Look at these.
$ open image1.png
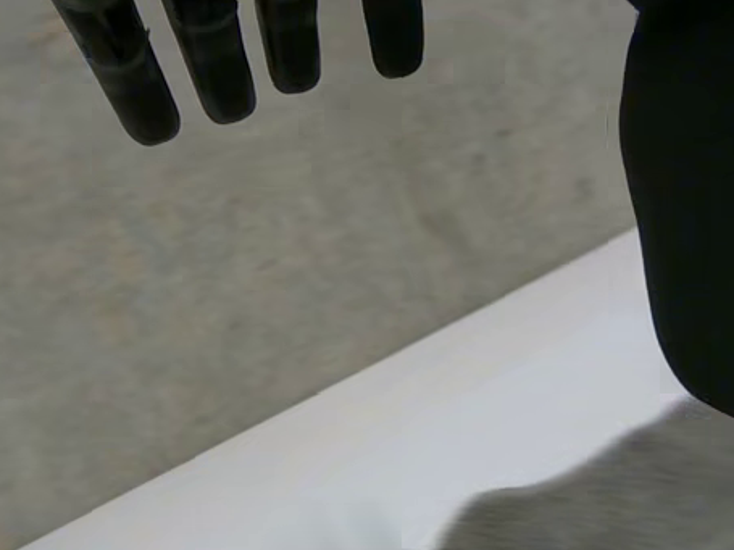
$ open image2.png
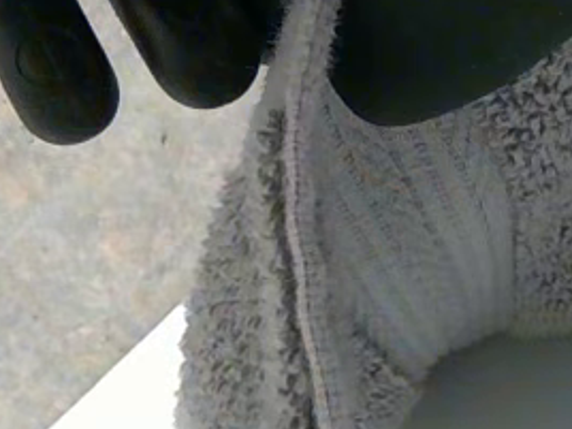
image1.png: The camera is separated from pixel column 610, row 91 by 0.725 m.
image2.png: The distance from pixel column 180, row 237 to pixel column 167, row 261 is 0.020 m.
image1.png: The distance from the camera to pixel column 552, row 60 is 0.700 m.
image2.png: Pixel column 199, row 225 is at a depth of 0.637 m.
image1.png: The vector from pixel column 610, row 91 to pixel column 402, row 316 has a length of 0.364 m.
